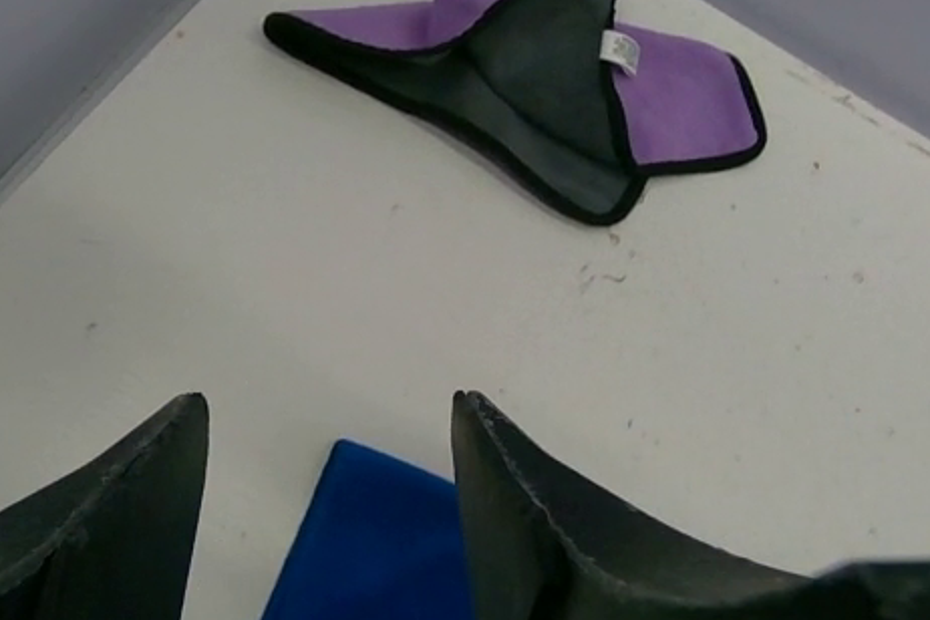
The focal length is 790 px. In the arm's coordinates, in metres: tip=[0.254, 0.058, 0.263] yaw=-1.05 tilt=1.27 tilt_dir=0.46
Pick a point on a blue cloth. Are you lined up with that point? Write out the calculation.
Blue cloth: pixel (369, 604)
Going straight down, the gripper lands at: (248, 537)
Offset right in the image ~ 0.060 m
Offset up in the image ~ -0.031 m
Image right, in the arm's axes = (cos(yaw), sin(yaw)) = (cos(-1.05), sin(-1.05)) = (0.498, -0.867)
Image up, in the arm's axes = (-sin(yaw), cos(yaw)) = (0.867, 0.498)
Move = offset right * image right + offset up * image up = 0.060 * (0.498, -0.867) + (-0.031) * (0.867, 0.498) = (0.003, -0.067) m
Goal = tip + move = (0.254, 0.058) + (0.003, -0.067) = (0.257, -0.009) m
Length of the move = sqrt(0.003**2 + (-0.067)**2) = 0.067 m
Lined up (within 0.02 m)? 0.067 >= 0.02, so no
